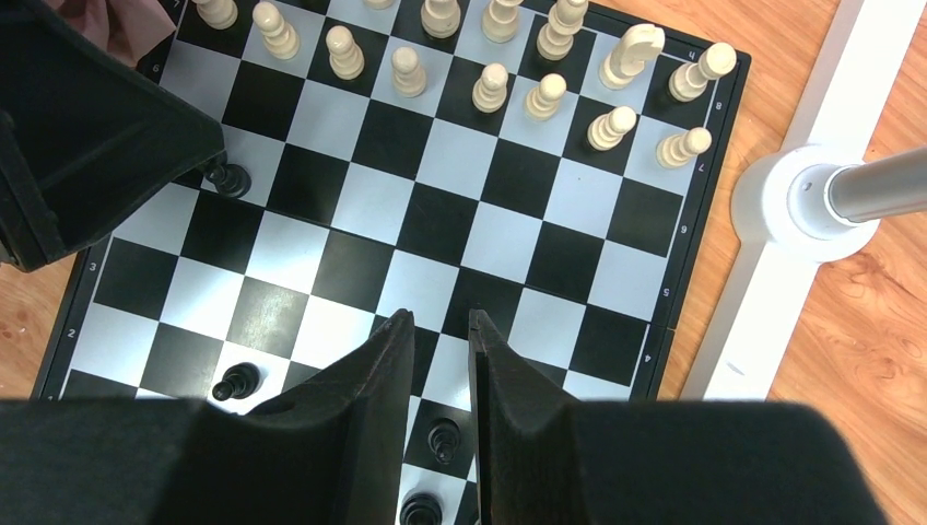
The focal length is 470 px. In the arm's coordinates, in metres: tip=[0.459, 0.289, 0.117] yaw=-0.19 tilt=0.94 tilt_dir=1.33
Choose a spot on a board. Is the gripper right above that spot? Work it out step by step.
Board: pixel (435, 208)
Going straight down, the gripper lands at: (437, 313)
Error right in the picture ≈ 0.000 m
Error up in the picture ≈ 0.049 m
Picture right, in the arm's axes = (cos(yaw), sin(yaw)) = (cos(-0.19), sin(-0.19)) = (0.982, -0.189)
Picture up, in the arm's axes = (-sin(yaw), cos(yaw)) = (0.189, 0.982)
Move = error right × picture right + error up × picture up = 0.000 × (0.982, -0.189) + 0.049 × (0.189, 0.982) = (0.009, 0.048) m
New position = tip + move = (0.459, 0.289) + (0.009, 0.048) = (0.468, 0.337) m
Length of the move = √(0.009² + 0.048²) = 0.049 m
Lined up (within 0.02 m)? 0.049 ≥ 0.02, so no
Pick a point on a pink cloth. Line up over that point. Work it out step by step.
Pink cloth: pixel (127, 26)
Going straight down, the gripper lands at: (437, 313)
Error right in the picture ≈ -0.134 m
Error up in the picture ≈ 0.123 m
Picture right, in the arm's axes = (cos(yaw), sin(yaw)) = (cos(-0.19), sin(-0.19)) = (0.982, -0.189)
Picture up, in the arm's axes = (-sin(yaw), cos(yaw)) = (0.189, 0.982)
Move = error right × picture right + error up × picture up = -0.134 × (0.982, -0.189) + 0.123 × (0.189, 0.982) = (-0.108, 0.146) m
New position = tip + move = (0.459, 0.289) + (-0.108, 0.146) = (0.351, 0.435) m
Length of the move = √((-0.108)² + 0.146²) = 0.182 m
Lined up to begin with (within 0.02 m)? 0.182 ≥ 0.02, so no
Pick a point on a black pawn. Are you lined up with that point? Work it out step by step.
Black pawn: pixel (236, 387)
Going straight down, the gripper lands at: (437, 313)
Error right in the picture ≈ -0.089 m
Error up in the picture ≈ -0.033 m
Picture right, in the arm's axes = (cos(yaw), sin(yaw)) = (cos(-0.19), sin(-0.19)) = (0.982, -0.189)
Picture up, in the arm's axes = (-sin(yaw), cos(yaw)) = (0.189, 0.982)
Move = error right × picture right + error up × picture up = -0.089 × (0.982, -0.189) + (-0.033) × (0.189, 0.982) = (-0.094, -0.016) m
New position = tip + move = (0.459, 0.289) + (-0.094, -0.016) = (0.365, 0.273) m
Length of the move = √((-0.094)² + (-0.016)²) = 0.095 m
Lined up (within 0.02 m)? 0.095 ≥ 0.02, so no
